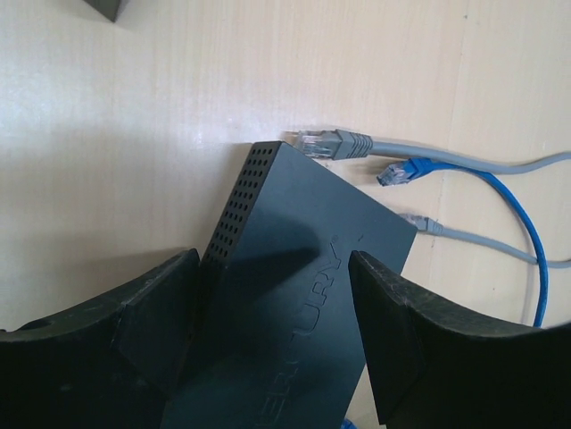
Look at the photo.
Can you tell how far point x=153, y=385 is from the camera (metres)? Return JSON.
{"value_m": 0.103}
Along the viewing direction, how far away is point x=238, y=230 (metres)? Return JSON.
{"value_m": 0.139}
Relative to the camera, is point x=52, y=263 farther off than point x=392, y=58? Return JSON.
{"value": false}
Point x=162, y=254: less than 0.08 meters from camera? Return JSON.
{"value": false}
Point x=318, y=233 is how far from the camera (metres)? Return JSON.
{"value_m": 0.151}
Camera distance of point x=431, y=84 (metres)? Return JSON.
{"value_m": 0.216}
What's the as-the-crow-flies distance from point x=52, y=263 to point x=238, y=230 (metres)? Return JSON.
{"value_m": 0.068}
